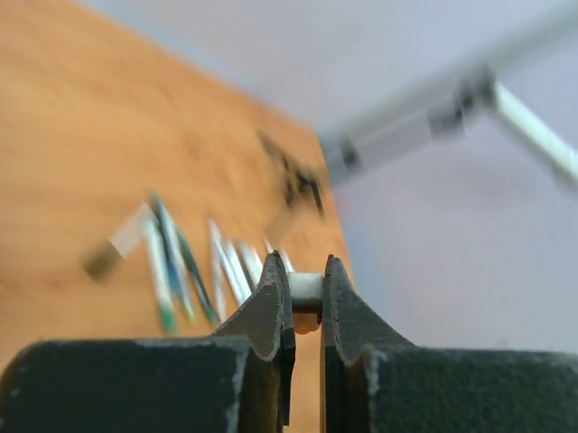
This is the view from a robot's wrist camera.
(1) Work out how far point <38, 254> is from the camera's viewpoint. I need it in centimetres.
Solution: Roughly 34.8 cm.
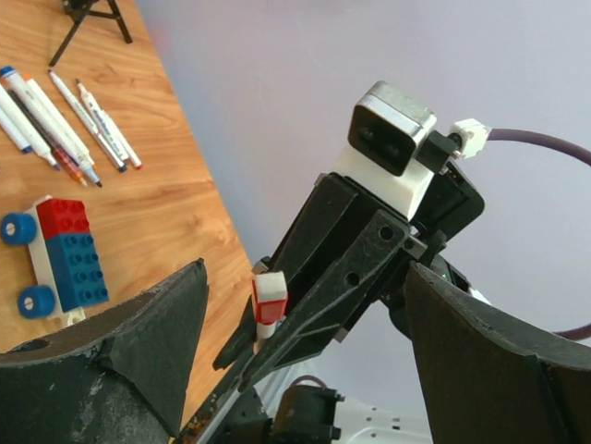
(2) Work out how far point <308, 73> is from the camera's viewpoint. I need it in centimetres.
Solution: Roughly 67.0 cm.
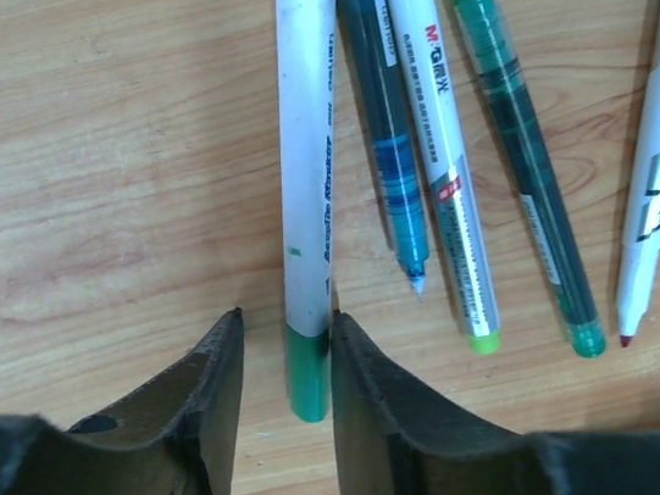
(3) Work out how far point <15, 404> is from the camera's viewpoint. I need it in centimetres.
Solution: Roughly 15.0 cm.
